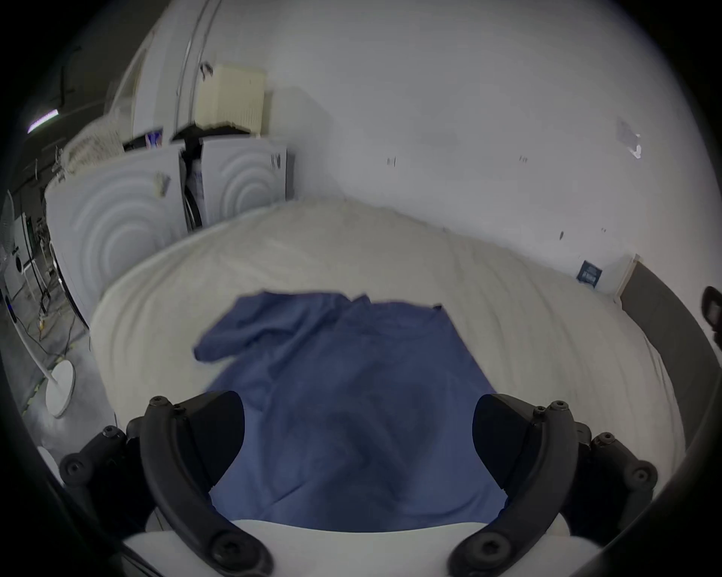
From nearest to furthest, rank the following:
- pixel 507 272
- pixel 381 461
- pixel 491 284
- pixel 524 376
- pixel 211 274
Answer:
pixel 381 461 < pixel 524 376 < pixel 211 274 < pixel 491 284 < pixel 507 272

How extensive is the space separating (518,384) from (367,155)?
115.6 cm

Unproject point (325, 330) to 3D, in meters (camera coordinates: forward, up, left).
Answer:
(0.317, -0.062, 0.055)

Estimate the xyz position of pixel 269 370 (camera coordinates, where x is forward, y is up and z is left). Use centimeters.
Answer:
(24.5, -10.4, 11.8)

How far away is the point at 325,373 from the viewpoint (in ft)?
0.853

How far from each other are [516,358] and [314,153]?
4.394ft

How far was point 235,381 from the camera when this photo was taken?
221mm

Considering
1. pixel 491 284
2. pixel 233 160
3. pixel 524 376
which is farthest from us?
pixel 233 160

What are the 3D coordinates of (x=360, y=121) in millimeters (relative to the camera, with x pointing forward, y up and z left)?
(906, 888, 5)

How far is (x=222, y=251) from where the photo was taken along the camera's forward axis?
47.2 cm

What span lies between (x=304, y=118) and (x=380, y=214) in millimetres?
823

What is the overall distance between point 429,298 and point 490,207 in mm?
802

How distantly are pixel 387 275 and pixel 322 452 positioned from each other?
0.370 metres

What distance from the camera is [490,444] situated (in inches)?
2.44

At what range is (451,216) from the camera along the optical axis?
0.989 metres

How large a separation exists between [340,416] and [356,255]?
39.4cm

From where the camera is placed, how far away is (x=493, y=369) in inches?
11.30

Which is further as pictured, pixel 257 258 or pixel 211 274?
pixel 257 258

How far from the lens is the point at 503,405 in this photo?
6.6 cm

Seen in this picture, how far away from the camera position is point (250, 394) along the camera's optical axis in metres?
0.214

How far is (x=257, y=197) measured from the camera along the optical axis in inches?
37.71

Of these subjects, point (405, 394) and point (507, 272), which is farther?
point (507, 272)
